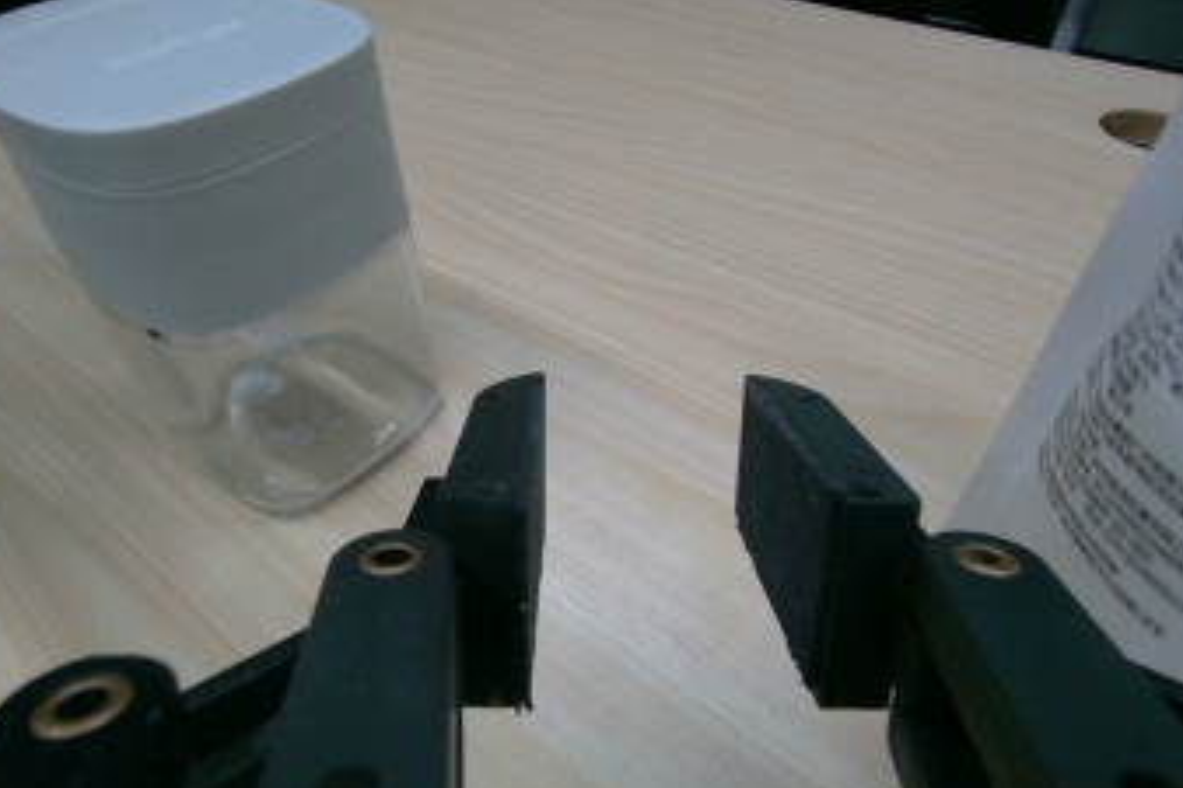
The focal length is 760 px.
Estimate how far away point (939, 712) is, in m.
0.070
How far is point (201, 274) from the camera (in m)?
0.156
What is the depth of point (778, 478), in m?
0.090
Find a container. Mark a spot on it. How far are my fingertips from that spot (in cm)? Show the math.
Where the fingertips would meet: pixel (639, 433), depth ≈ 11.2 cm
Container: pixel (176, 96), depth ≈ 14.4 cm
Ahead = object depth - fingertip depth = 14.4 - 11.2 = 3.2 cm
Right of the fingertips ≈ -8.6 cm
Down from the fingertips ≈ -6.2 cm
Total distance = sqrt(ahead^2 + right^2 + down^2) = sqrt(3.2^2 + (-8.6)^2 + (-6.2)^2) = 11.1 cm
